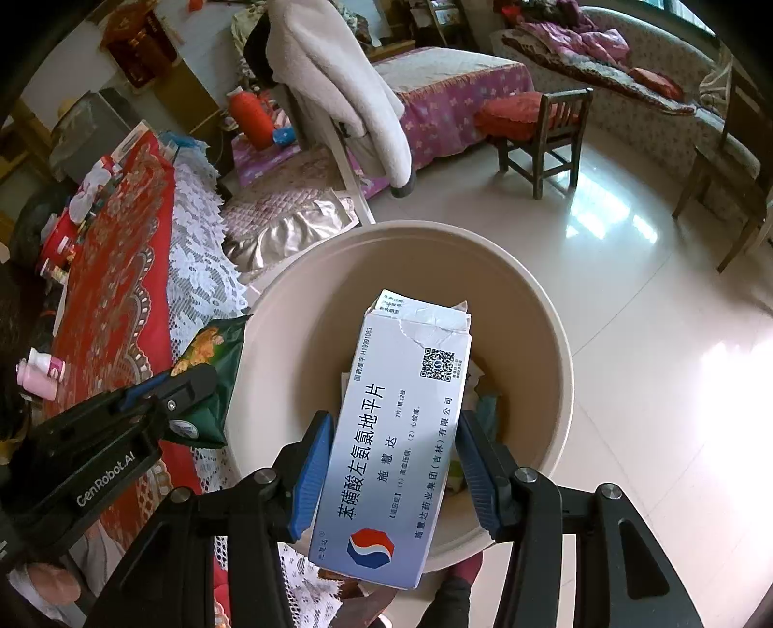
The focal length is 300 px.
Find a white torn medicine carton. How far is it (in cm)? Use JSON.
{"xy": [387, 469], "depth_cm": 10.2}
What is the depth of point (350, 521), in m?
0.096
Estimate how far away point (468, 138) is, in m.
1.188
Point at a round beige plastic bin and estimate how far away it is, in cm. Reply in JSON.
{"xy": [302, 332], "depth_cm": 30.0}
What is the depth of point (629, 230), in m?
0.881
